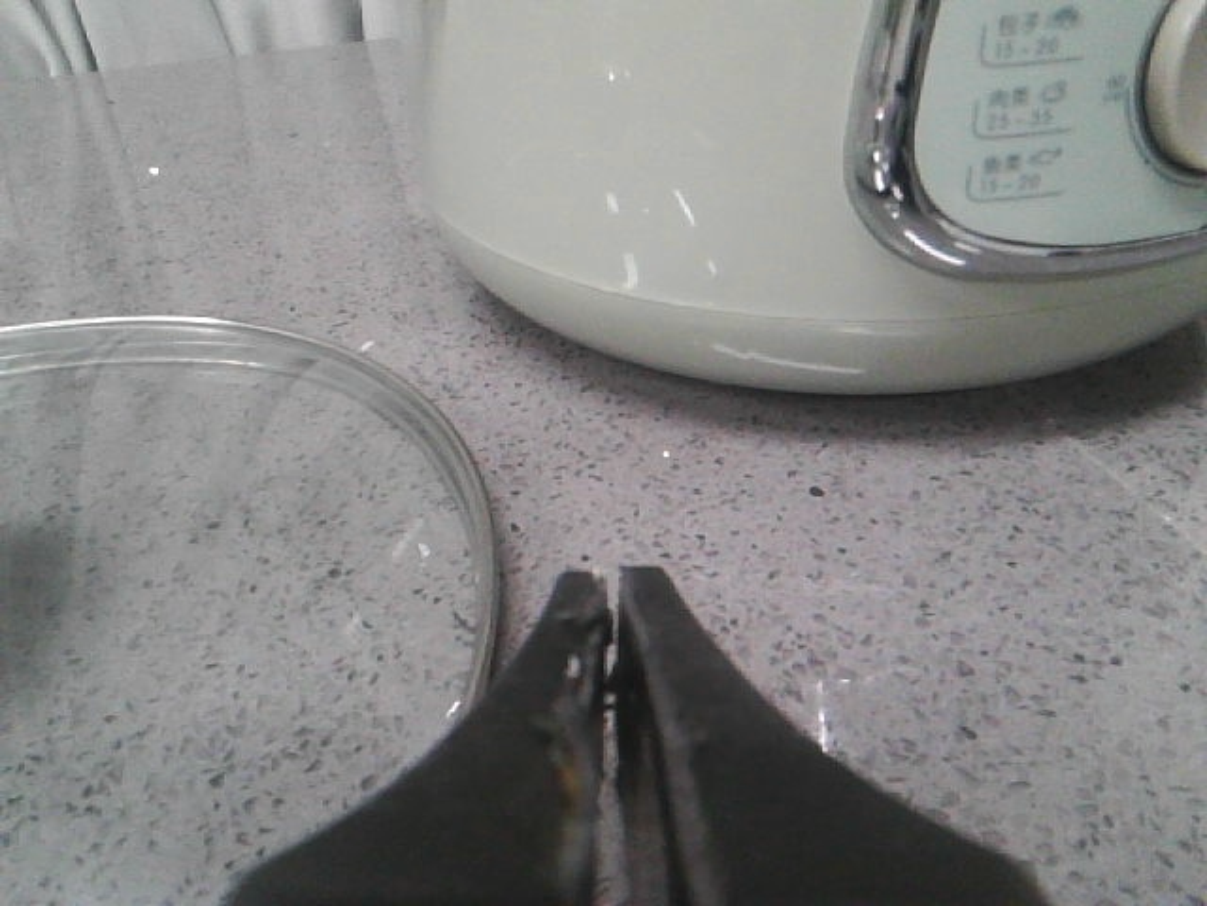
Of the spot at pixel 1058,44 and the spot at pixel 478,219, the spot at pixel 478,219 is lower.
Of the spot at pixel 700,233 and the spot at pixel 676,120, the spot at pixel 700,233 is lower.
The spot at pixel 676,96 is 3 inches above the counter.
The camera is 5 inches above the counter.
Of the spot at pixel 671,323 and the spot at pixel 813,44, the spot at pixel 671,323 is lower.
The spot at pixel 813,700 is 0 inches above the counter.
